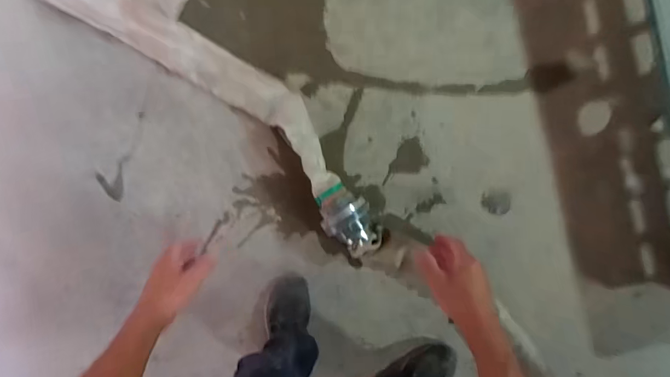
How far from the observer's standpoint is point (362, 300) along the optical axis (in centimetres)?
93.8

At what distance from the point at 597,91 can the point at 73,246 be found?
123.0 centimetres

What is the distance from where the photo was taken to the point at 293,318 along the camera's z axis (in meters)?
0.887

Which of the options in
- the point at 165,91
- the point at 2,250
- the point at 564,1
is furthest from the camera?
the point at 2,250

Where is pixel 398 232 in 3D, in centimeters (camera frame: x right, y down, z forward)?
(14.0, 9.6, 90.3)

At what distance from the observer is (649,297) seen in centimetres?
85.8

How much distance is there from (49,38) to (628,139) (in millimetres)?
1249

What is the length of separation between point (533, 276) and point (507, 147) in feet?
0.948

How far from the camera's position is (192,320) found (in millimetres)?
1001

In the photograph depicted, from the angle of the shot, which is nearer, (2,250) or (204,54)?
(204,54)

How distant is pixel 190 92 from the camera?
0.915m

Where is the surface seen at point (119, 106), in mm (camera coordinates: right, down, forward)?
(-488, -185, 925)

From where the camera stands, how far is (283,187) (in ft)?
3.063

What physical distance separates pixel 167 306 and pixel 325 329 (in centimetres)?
49.3

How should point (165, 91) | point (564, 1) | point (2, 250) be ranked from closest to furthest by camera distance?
point (564, 1), point (165, 91), point (2, 250)

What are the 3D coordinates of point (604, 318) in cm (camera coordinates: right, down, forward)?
(59.2, 28.6, 89.8)

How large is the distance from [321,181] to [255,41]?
13.62 inches

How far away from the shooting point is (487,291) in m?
0.497

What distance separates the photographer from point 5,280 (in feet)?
3.470

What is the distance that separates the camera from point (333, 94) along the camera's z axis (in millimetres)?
900

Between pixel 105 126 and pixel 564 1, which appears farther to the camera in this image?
pixel 105 126

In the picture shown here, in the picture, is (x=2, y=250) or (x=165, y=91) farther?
(x=2, y=250)

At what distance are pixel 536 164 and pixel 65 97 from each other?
1.042 meters
